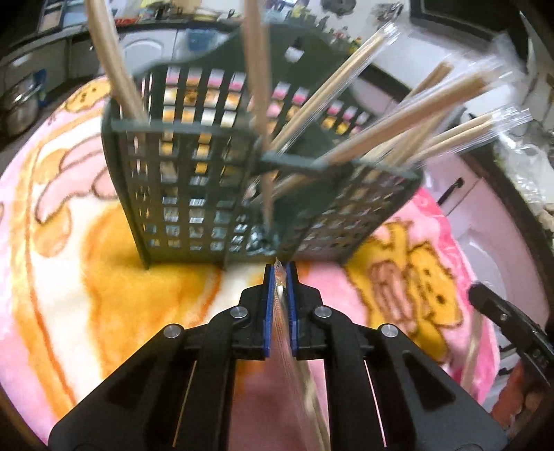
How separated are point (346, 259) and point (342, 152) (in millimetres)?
119

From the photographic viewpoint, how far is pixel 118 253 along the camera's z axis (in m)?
0.128

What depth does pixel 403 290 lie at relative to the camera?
19.5 centimetres

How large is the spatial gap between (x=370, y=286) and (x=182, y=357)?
17.7 cm

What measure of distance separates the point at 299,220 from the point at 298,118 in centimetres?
7.2

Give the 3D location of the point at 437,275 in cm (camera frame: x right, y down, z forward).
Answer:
(22.5, 7.7, 23.0)

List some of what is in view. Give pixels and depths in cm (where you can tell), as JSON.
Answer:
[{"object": "dark green perforated utensil caddy", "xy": [194, 180], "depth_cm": 9.0}, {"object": "pink bear blanket", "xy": [69, 243]}]

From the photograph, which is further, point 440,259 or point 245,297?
point 440,259

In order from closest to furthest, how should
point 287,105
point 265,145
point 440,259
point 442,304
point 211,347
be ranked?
point 211,347 → point 265,145 → point 287,105 → point 442,304 → point 440,259

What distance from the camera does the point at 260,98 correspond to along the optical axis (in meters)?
0.067

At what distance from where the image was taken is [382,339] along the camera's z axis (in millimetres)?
62

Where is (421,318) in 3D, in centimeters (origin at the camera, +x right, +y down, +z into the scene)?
(15.8, 10.6, 17.6)

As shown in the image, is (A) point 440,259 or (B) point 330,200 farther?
(A) point 440,259

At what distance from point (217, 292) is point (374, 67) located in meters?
1.087

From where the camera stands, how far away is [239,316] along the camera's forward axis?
0.252 feet

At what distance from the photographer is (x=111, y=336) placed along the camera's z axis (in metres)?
0.091

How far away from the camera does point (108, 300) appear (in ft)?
0.342

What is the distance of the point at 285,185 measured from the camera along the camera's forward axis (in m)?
0.114
